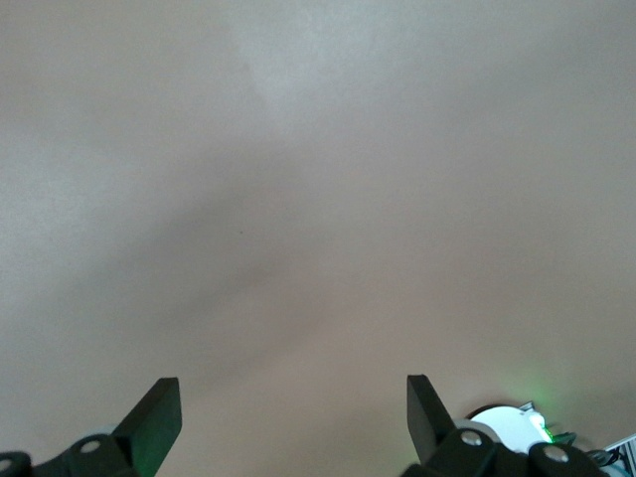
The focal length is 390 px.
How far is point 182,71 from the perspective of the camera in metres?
0.45

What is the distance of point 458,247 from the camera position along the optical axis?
57.4 centimetres

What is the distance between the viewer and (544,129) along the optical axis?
0.53 m

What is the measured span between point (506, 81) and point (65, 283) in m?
0.65

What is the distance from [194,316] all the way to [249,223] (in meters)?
0.16

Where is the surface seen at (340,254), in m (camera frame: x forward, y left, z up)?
(0.554, -0.029, -0.021)

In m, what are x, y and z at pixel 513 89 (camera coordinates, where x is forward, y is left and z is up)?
(0.510, -0.258, 0.201)

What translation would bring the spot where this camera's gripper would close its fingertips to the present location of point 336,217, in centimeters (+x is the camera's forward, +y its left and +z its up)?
(37.2, -3.3, 9.2)

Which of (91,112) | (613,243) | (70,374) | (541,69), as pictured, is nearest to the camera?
(91,112)

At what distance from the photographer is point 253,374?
60.1cm

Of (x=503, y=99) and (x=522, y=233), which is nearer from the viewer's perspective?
(x=503, y=99)

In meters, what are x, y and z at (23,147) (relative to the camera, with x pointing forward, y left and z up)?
(0.459, 0.358, 0.112)

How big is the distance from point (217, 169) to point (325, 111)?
0.16 meters

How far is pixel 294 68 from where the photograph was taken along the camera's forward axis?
1.537 feet

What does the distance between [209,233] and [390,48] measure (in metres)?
0.33

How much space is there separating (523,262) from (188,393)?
560mm

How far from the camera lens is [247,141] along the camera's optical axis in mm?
489

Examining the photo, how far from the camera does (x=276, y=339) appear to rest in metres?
0.59

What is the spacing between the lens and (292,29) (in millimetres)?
455

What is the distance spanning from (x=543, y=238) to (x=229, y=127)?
489mm

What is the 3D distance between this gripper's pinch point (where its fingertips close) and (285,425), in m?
0.54

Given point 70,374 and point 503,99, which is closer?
point 503,99

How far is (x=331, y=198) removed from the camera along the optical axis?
526mm

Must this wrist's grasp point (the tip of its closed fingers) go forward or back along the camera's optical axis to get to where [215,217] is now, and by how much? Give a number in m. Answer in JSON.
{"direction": "forward", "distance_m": 0.351}

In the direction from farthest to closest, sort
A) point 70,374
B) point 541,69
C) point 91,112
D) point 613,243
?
point 613,243 → point 70,374 → point 541,69 → point 91,112

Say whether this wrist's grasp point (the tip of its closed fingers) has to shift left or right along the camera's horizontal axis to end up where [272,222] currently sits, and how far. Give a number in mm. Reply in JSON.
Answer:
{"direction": "left", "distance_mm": 54}
